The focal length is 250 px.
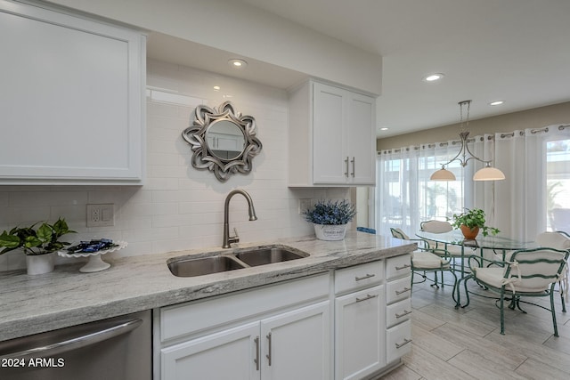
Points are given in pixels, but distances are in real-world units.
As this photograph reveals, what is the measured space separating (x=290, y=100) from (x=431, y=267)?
8.47ft

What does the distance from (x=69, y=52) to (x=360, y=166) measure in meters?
1.98

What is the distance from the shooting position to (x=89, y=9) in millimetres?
1211

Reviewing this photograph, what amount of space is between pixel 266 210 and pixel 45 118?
141 centimetres

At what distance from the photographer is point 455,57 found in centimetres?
226

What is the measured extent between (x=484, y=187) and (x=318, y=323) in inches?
159

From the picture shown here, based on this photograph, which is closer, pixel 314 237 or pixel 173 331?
pixel 173 331

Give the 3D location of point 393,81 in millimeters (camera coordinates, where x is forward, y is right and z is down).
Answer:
(2799, 1191, -1195)

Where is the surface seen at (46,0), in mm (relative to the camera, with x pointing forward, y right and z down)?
(1133, -1061, -845)

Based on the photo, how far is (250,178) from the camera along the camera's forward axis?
2.01 meters

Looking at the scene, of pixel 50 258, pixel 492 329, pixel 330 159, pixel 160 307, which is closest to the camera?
pixel 160 307

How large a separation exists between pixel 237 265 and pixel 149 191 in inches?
29.1

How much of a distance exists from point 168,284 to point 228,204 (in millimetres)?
791

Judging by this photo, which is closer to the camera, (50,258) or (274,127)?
(50,258)

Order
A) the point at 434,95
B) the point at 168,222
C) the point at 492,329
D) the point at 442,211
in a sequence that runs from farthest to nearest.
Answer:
the point at 442,211 > the point at 434,95 > the point at 492,329 > the point at 168,222

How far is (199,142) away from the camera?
5.85 feet

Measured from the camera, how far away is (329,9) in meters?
1.68

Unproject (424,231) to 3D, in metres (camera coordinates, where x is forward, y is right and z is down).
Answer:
(3.95, 2.16, 0.65)

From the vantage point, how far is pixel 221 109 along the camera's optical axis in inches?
73.1

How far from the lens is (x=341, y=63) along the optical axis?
2.03m

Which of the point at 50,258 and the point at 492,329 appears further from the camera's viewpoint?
the point at 492,329

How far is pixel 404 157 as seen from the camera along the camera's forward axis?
5.38 m

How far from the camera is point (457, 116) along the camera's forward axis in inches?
162
